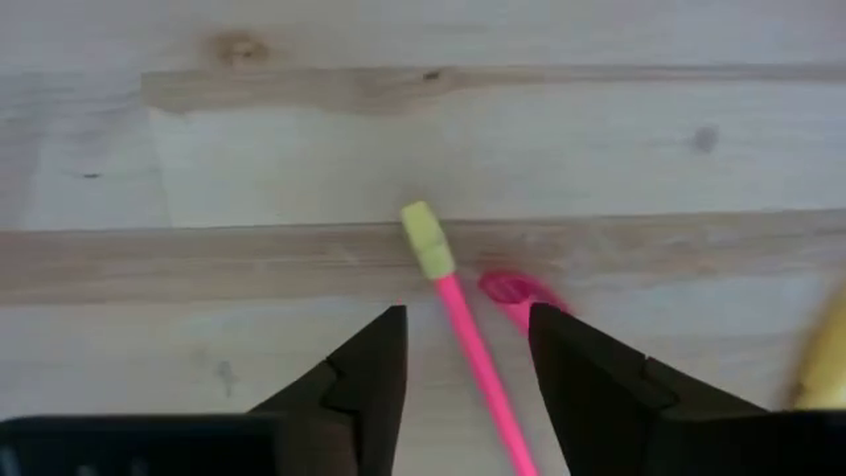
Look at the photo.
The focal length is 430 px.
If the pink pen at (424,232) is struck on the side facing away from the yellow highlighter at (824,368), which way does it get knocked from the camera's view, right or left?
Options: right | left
right
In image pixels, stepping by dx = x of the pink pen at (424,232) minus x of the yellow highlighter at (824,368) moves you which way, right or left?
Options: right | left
left
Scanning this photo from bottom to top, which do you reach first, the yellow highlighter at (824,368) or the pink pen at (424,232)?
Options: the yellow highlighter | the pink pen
the yellow highlighter
